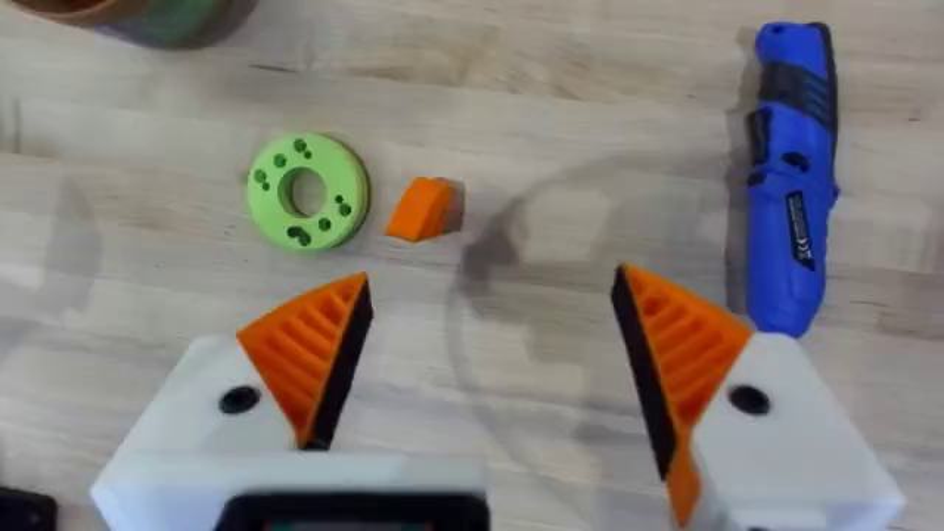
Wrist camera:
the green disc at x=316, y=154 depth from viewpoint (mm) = 396
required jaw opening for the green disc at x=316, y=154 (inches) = 4
